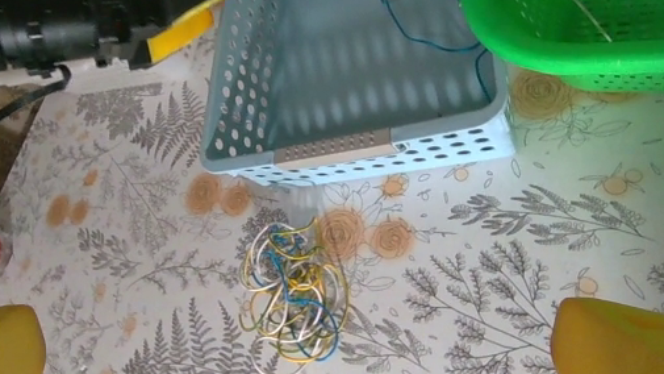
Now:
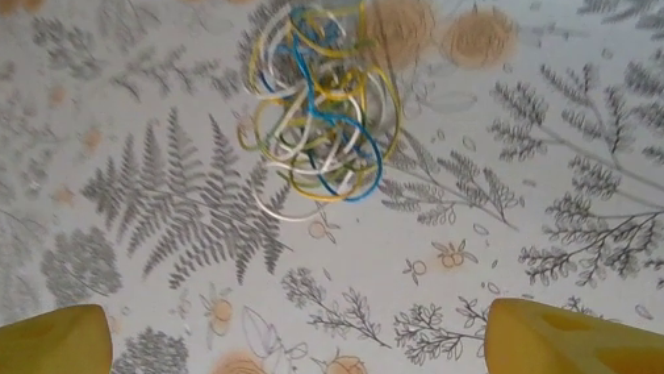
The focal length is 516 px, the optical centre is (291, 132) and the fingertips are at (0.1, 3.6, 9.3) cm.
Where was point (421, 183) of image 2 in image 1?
[366, 343]
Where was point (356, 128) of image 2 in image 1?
[320, 307]
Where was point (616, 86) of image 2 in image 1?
[475, 267]
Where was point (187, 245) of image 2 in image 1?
out of view
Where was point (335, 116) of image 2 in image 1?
[304, 300]
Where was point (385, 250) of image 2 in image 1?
out of view
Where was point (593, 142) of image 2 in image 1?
[467, 306]
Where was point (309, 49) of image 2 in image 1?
[283, 256]
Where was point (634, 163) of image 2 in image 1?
[491, 319]
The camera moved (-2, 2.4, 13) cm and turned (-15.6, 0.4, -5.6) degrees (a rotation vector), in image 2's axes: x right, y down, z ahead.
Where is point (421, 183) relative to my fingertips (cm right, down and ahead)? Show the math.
In image 1: (366, 343)
Lens distortion: small
Without the rotation = (366, 343) rotated by (15.6, -0.4, 5.6) degrees = (344, 198)
Parallax in x = 344 − 421 = -77 px
Pixels from centre = 344 − 291 = 53 px
Depth = (focal length × move right − pixels from centre × move ahead) / parallax = (516 × (-2) − 53 × 13) / (-77) = (-1032 − 689) / (-77) = -1721 / (-77) = 22.4 cm
Right of the camera = (x − centre x) × depth / focal length = (421 − 291) × 22.4 / 516 = 5.6 cm
Down from the camera = (y − centre y) × depth / focal length = (183 − 132) × 22.4 / 516 = 2.2 cm
From the fingertips = (right, down, depth) − fingertips = (5.6, 2.2, 22.4) − (0.1, 3.6, 9.3) = (5.5, -1.4, 13.1) cm
Between the fingers? no
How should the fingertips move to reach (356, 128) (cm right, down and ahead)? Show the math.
In image 1: (320, 307)
Lens distortion: small
Without the rotation = (320, 307) rotated by (15.6, -0.4, 5.6) degrees = (305, 162)
Parallax in x = 305 − 356 = -51 px
Pixels from centre = 305 − 291 = 14 px
Depth = (focal length × move right − pixels from centre × move ahead) / parallax = (516 × (-2) − 14 × 13) / (-51) = (-1032 − 182) / (-51) = -1214 / (-51) = 23.8 cm
Right of the camera = (x − centre x) × depth / focal length = (356 − 291) × 23.8 / 516 = 3.0 cm
Down from the camera = (y − centre y) × depth / focal length = (128 − 132) × 23.8 / 516 = -0.2 cm
From the fingertips = (right, down, depth) − fingertips = (3.0, -0.2, 23.8) − (0.1, 3.6, 9.3) = (2.9, -3.8, 14.5) cm
Between the fingers? no
